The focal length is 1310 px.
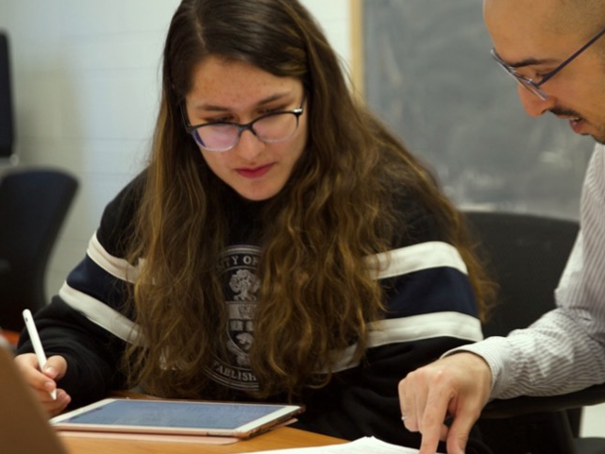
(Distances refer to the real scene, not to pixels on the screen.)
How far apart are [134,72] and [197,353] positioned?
3.20 metres

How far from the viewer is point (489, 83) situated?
3.60 m

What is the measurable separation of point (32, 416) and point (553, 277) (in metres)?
1.20

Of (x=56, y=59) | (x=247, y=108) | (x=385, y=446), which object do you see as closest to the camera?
(x=385, y=446)

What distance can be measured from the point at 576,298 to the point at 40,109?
12.7ft

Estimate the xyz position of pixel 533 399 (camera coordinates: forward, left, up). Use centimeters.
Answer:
(166, -29, -22)

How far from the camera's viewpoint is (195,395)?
174 centimetres

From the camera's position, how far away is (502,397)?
1.63 m

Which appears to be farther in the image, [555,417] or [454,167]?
[454,167]

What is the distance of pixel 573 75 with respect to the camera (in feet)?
4.78

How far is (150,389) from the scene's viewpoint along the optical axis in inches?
69.2

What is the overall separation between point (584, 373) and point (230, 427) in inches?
20.2

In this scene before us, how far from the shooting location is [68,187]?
3.75 m

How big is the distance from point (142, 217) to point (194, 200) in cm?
9

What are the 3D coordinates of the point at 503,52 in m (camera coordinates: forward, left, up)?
(1.50, -0.23, 0.20)

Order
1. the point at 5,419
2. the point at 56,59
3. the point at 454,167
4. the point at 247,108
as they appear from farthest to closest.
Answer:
the point at 56,59 > the point at 454,167 > the point at 247,108 > the point at 5,419

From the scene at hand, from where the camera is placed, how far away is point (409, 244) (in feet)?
5.54

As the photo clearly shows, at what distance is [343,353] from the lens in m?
1.66

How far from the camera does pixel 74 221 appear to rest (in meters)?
5.18

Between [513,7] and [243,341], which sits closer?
[513,7]

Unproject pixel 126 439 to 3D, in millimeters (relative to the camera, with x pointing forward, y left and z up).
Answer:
(1419, 184, -223)

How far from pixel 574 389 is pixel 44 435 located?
3.08ft

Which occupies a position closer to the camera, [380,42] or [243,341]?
[243,341]
